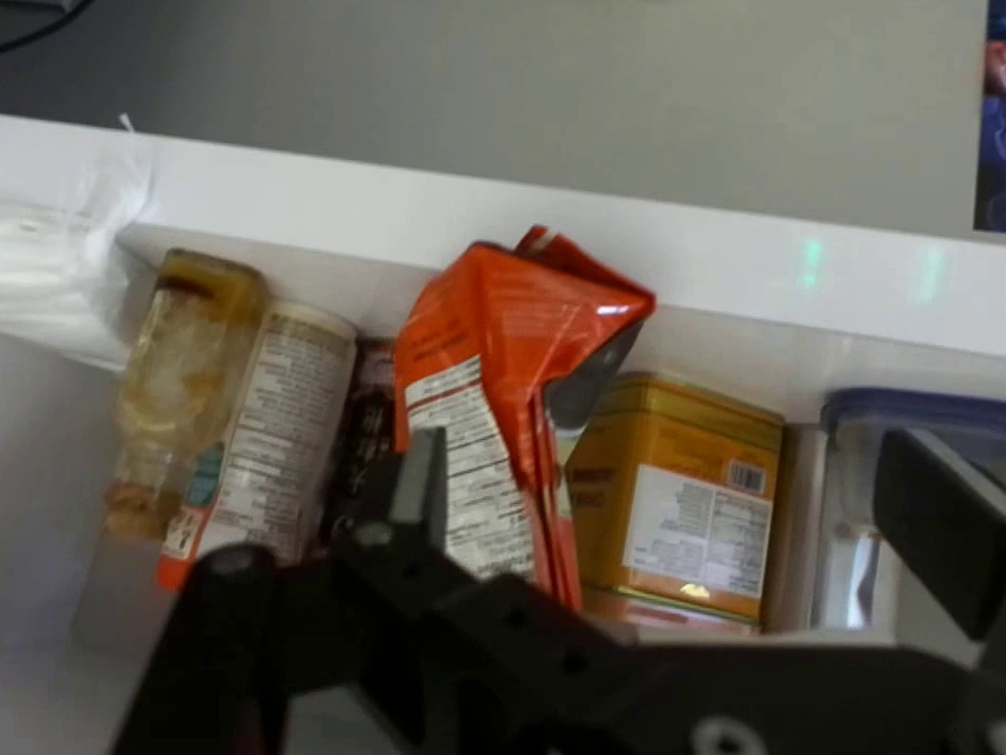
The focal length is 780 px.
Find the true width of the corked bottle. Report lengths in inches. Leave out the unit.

1.8

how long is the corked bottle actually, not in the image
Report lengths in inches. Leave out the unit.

4.7

